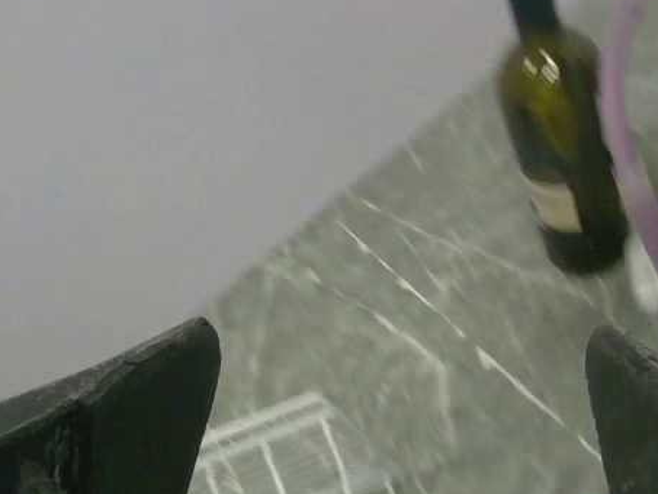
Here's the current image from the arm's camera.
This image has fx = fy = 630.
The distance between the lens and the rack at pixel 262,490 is fifty-two centimetres.
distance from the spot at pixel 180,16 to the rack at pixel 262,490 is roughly forty-one centimetres
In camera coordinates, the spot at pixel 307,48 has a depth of sixty-three centimetres.
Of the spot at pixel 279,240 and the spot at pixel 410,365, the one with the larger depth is the spot at pixel 279,240.
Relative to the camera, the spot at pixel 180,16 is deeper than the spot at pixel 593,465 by sixteen centimetres.
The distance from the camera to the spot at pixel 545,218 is forty-seven centimetres.
